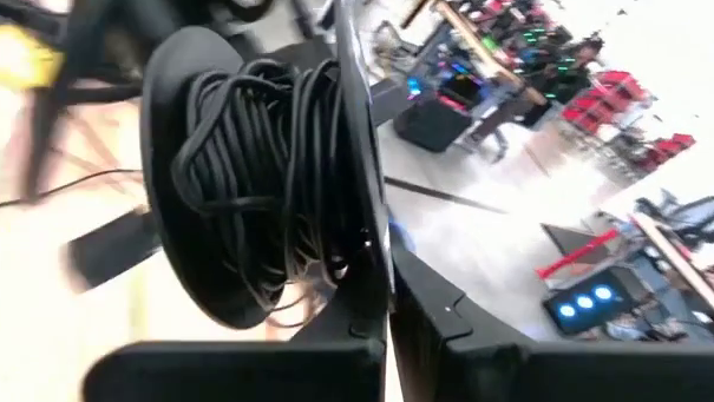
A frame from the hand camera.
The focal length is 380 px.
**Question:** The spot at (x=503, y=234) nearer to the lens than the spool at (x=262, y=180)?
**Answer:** No.

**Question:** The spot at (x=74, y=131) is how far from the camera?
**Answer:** 0.4 m.

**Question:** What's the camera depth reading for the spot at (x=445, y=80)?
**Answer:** 3.1 m.

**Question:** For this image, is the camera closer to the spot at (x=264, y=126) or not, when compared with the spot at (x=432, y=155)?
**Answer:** Yes.

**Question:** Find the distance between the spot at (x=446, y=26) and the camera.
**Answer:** 3.4 m.

